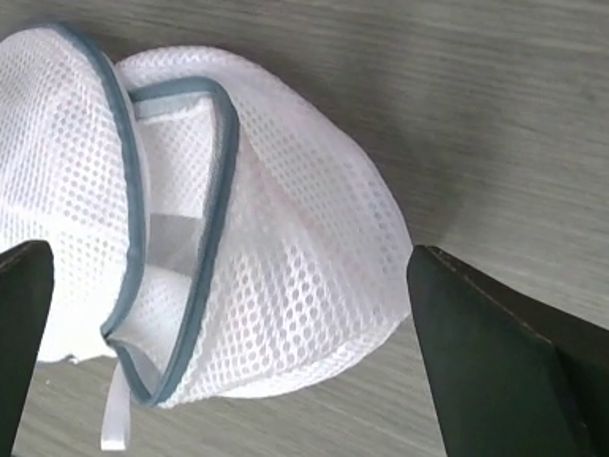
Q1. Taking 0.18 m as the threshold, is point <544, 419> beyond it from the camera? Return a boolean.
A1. False

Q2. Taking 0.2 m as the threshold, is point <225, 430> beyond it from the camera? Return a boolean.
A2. True

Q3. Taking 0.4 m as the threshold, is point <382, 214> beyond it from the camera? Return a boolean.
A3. False

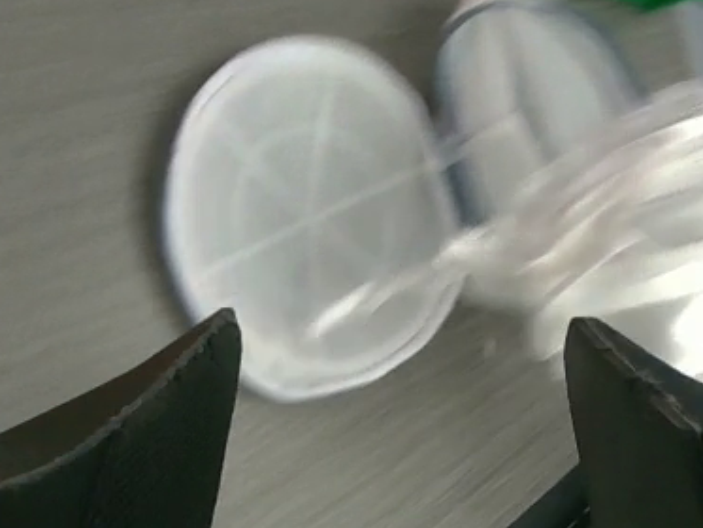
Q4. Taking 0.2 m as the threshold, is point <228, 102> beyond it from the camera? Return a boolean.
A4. True

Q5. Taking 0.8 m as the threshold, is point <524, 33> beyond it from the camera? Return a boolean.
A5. False

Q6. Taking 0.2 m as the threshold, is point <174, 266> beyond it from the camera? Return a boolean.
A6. True

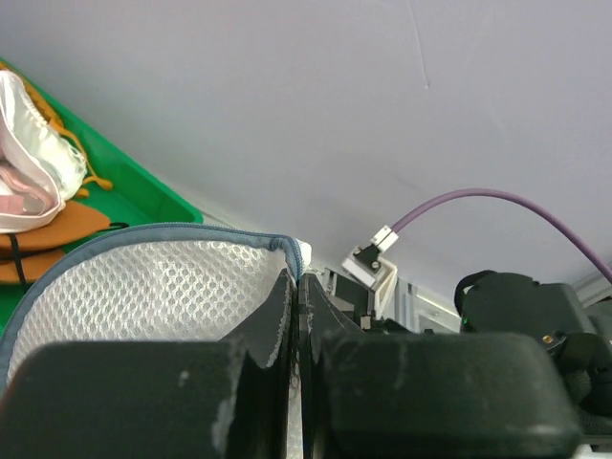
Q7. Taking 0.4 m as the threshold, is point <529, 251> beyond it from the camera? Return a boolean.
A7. True

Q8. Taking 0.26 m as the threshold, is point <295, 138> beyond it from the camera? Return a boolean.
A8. True

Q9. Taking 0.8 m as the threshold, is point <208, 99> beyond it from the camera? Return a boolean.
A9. False

